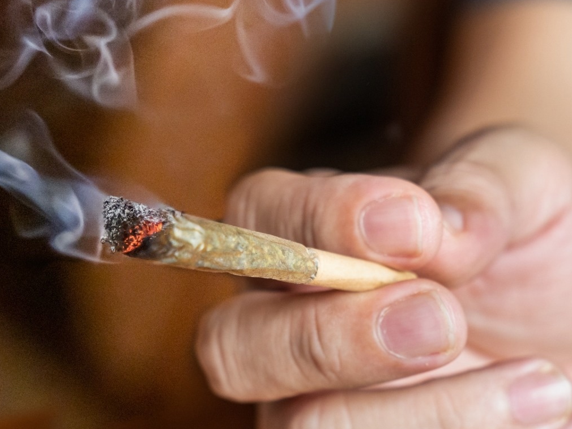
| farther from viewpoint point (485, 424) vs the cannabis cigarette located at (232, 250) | point (485, 424) |
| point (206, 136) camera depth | 32.0 cm |
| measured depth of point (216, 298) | 33.5 cm |
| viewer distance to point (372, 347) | 30.0 cm |
